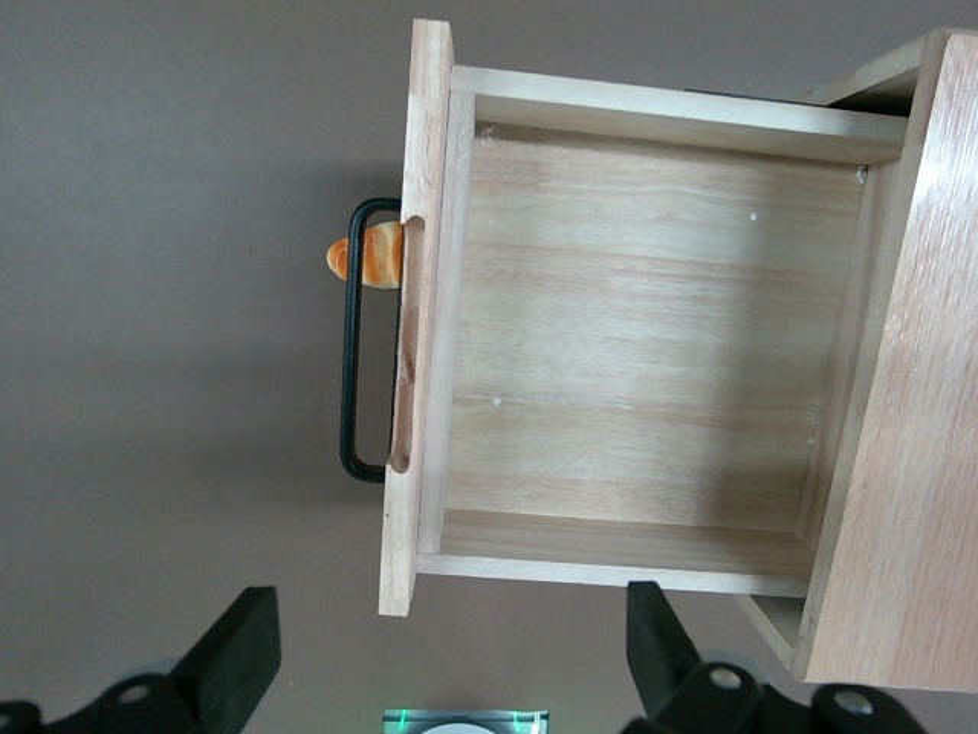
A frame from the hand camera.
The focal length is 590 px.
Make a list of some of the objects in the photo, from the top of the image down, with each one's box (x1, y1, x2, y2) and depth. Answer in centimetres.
- wooden drawer cabinet: [381, 21, 978, 690]; 40.4 cm
- orange bread roll: [327, 222, 403, 289]; 55.9 cm

